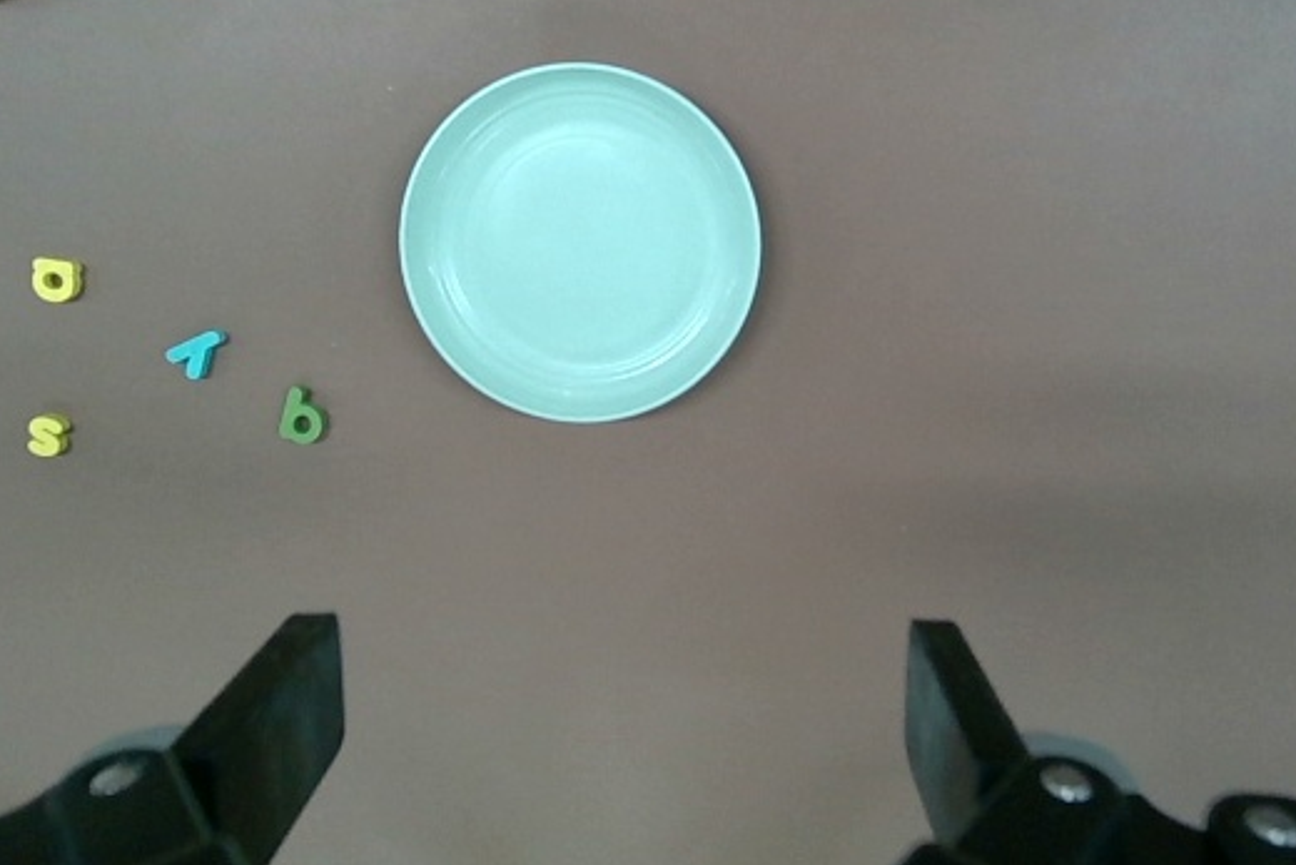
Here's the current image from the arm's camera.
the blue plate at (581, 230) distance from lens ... 547 mm
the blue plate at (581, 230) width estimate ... 198 mm
